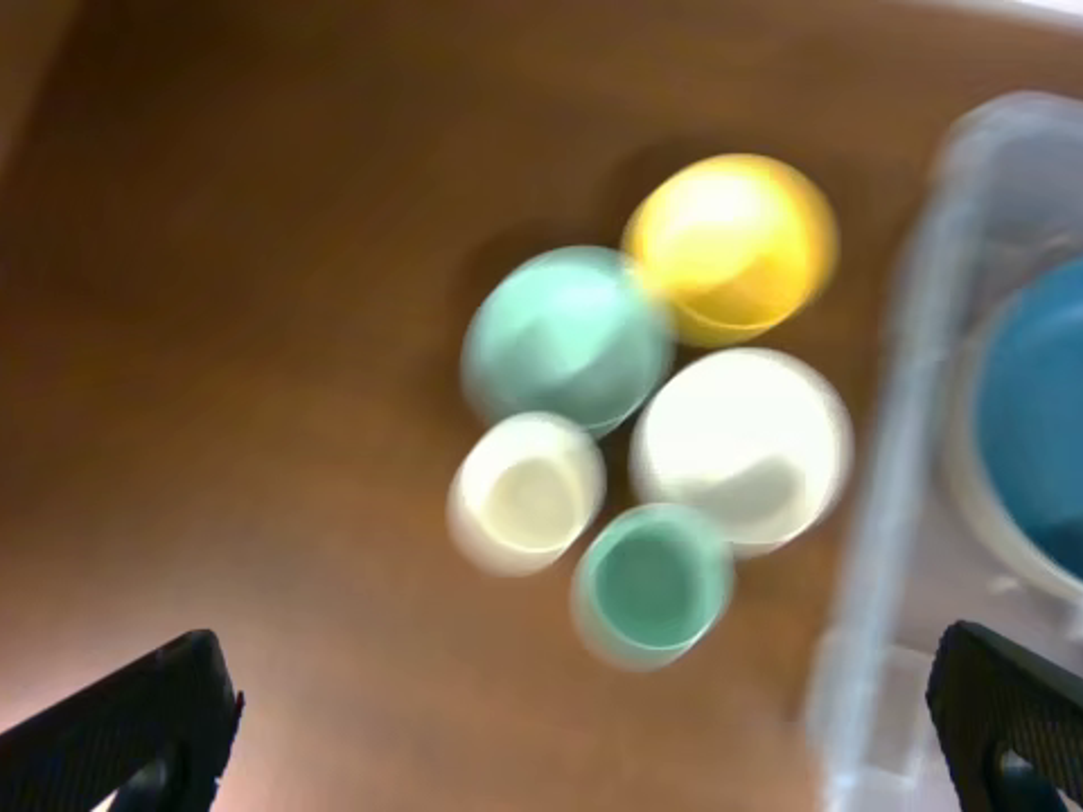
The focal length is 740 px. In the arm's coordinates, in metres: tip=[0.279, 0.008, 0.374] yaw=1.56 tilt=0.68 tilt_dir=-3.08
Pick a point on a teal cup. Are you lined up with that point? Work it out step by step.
Teal cup: pixel (567, 341)
Spot straight below the gripper: (619, 594)
Offset right in the image ~ -0.039 m
Offset up in the image ~ 0.169 m
Image right, in the arm's axes = (cos(yaw), sin(yaw)) = (cos(1.56), sin(1.56)) = (0.011, 1.000)
Image up, in the arm's axes = (-sin(yaw), cos(yaw)) = (-1.000, 0.011)
Move = offset right * image right + offset up * image up = -0.039 * (0.011, 1.000) + 0.169 * (-1.000, 0.011) = (-0.169, -0.037) m
New position = tip + move = (0.279, 0.008) + (-0.169, -0.037) = (0.110, -0.029) m
Distance to move = sqrt((-0.169)**2 + (-0.037)**2) = 0.173 m
Lined up (within 0.02 m)? 0.173 >= 0.02, so no
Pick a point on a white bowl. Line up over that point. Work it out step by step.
White bowl: pixel (741, 452)
Spot straight below the gripper: (619, 594)
Offset right in the image ~ 0.079 m
Offset up in the image ~ 0.092 m
Image right, in the arm's axes = (cos(yaw), sin(yaw)) = (cos(1.56), sin(1.56)) = (0.011, 1.000)
Image up, in the arm's axes = (-sin(yaw), cos(yaw)) = (-1.000, 0.011)
Move = offset right * image right + offset up * image up = 0.079 * (0.011, 1.000) + 0.092 * (-1.000, 0.011) = (-0.091, 0.080) m
New position = tip + move = (0.279, 0.008) + (-0.091, 0.080) = (0.188, 0.088) m
Distance to move = sqrt((-0.091)**2 + 0.080**2) = 0.121 m
Lined up already (within 0.02 m)? 0.121 >= 0.02, so no
